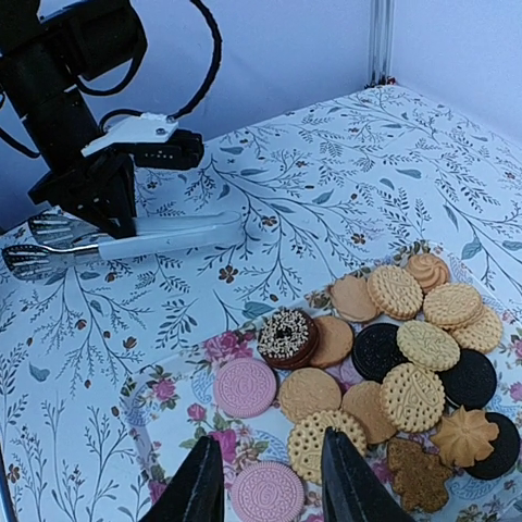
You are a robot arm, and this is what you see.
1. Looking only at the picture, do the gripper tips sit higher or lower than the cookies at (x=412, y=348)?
lower
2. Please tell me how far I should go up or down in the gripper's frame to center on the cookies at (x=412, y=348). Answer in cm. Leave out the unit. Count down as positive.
6.1
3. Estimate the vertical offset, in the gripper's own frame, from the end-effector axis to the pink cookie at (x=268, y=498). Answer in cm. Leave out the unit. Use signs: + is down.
12.7
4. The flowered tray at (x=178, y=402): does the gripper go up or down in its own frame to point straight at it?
down
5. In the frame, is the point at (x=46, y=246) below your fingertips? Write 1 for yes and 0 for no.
0
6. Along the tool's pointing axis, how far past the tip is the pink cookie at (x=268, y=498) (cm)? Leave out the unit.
5.1
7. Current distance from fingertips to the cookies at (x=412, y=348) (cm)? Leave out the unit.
16.2
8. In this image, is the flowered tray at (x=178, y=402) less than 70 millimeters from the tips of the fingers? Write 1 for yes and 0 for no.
0
